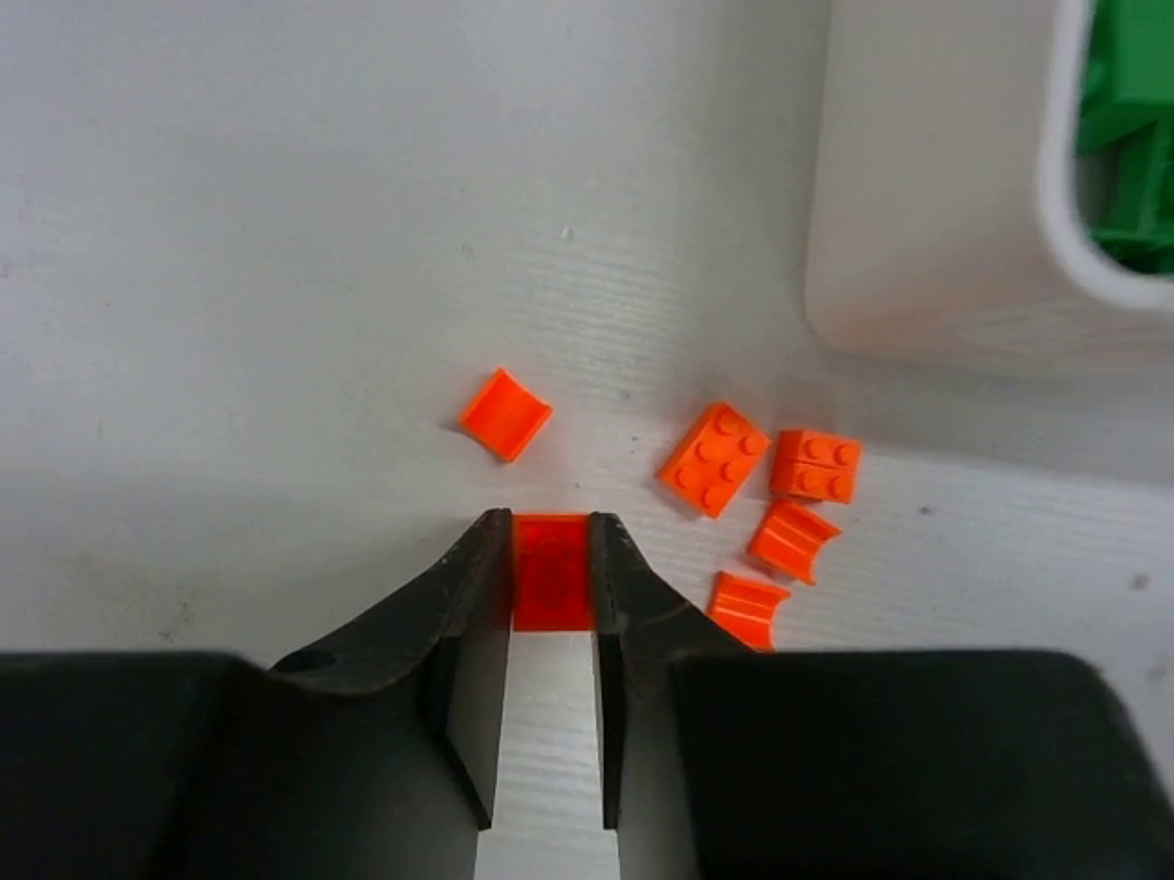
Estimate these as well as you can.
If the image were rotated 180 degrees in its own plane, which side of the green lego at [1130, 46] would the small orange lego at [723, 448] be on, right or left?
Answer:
right
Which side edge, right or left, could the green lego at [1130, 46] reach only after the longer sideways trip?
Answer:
left
